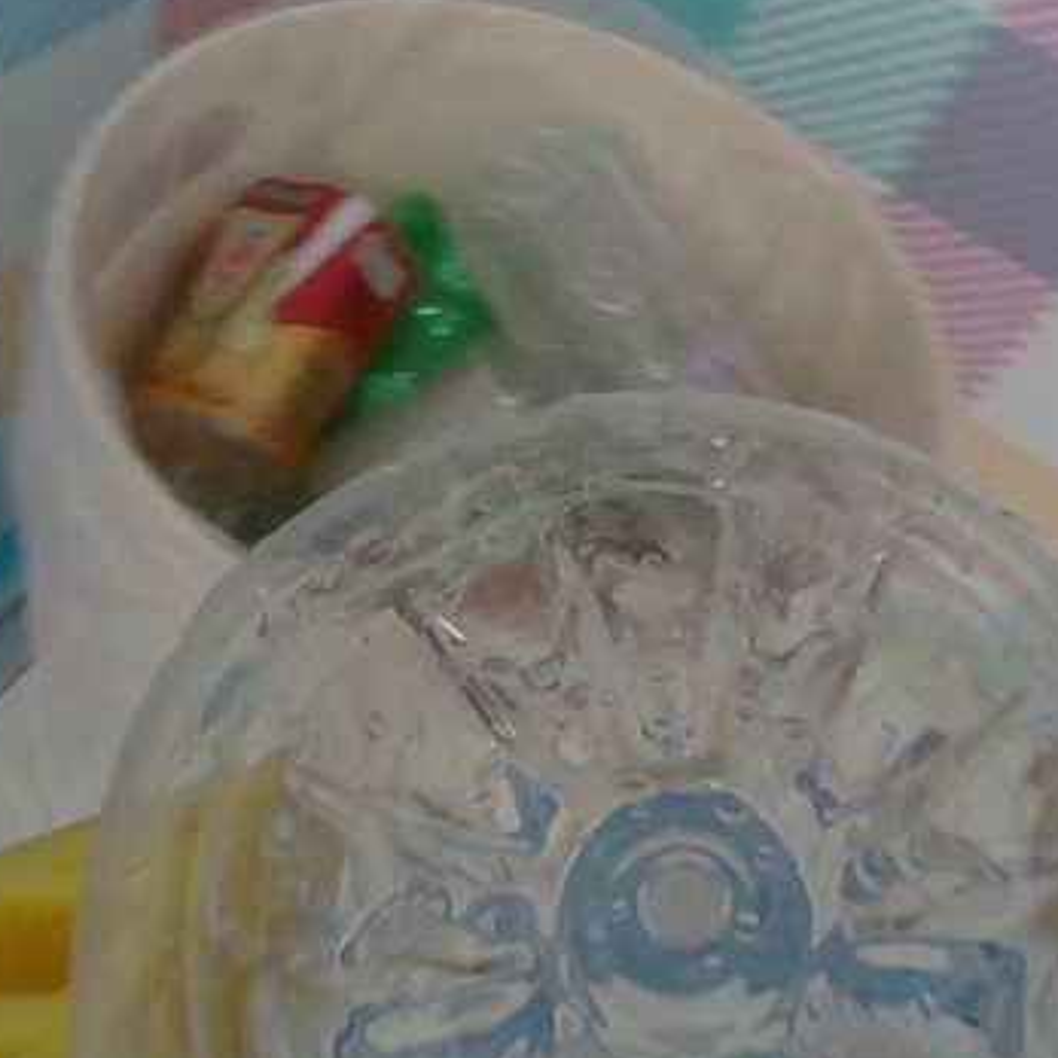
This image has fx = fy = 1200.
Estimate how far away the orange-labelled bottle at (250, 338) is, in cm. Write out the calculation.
Real size: about 6.2 cm
Endpoints: (181, 298), (350, 396)
Size in pixels = sqrt((350 - 181)^2 + (396 - 298)^2) = 195 px
Distance from the camera = focal length * real size / size in pixels = 1200 * 6.2 / 195 = 38.2 cm
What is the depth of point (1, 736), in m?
0.495
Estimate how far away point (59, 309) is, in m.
0.280
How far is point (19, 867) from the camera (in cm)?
7.2
